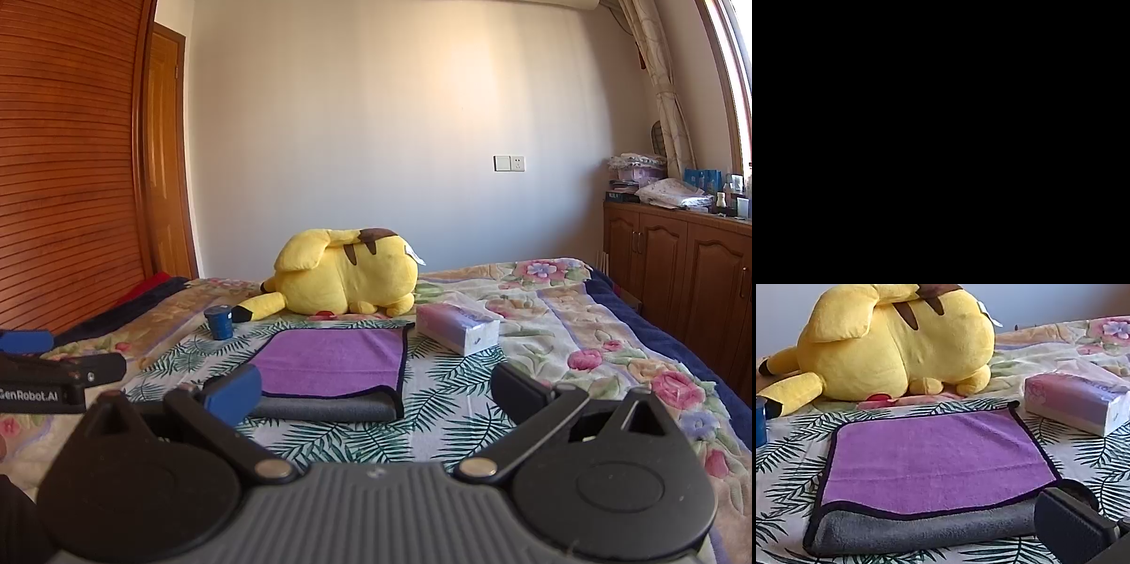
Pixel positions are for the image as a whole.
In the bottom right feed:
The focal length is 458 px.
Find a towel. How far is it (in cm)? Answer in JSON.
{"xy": [936, 476], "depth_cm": 55.1}
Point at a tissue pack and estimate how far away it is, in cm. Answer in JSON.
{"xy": [1076, 400], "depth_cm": 63.5}
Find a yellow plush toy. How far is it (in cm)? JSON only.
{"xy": [892, 342], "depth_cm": 86.3}
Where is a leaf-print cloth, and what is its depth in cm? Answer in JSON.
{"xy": [776, 465], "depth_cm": 61.4}
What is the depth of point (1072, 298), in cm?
187.8
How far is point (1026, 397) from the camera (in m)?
0.712
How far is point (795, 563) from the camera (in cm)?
41.3
